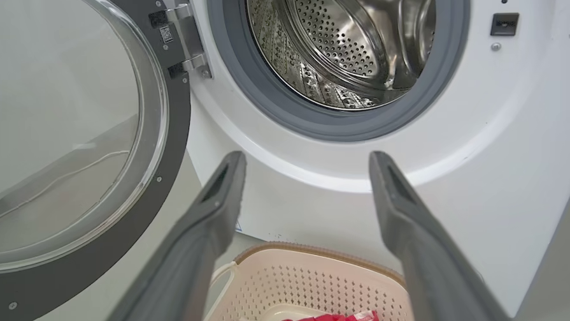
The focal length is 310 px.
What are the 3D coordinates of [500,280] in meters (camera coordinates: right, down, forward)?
(0.324, 0.181, 0.461)

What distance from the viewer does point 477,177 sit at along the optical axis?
0.379 m

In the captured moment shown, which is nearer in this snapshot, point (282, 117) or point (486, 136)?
point (486, 136)

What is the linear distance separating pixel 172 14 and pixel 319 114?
259 millimetres

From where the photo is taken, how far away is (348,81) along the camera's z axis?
789mm

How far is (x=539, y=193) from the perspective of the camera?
35.3 cm

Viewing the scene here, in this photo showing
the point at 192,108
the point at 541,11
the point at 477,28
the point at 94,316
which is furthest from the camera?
the point at 94,316

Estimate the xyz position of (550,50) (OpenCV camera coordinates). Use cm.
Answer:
(24.4, -10.0, 26.7)

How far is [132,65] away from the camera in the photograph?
0.431m

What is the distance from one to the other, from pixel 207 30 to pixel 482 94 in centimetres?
38.8

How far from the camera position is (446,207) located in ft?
1.396

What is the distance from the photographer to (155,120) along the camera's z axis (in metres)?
0.464

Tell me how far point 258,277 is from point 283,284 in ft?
0.164

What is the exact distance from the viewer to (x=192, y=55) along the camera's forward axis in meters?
0.500

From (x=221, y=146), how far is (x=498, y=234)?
0.461 metres

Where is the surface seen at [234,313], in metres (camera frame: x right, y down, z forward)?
(-0.083, 0.252, 0.535)

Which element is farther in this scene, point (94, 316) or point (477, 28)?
point (94, 316)

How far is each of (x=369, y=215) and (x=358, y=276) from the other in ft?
0.321

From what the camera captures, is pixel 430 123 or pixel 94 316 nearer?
pixel 430 123

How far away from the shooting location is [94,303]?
71.1 centimetres

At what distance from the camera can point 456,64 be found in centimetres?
33.4

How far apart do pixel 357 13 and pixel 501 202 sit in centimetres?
52.4

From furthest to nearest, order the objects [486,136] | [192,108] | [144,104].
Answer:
[192,108] → [144,104] → [486,136]
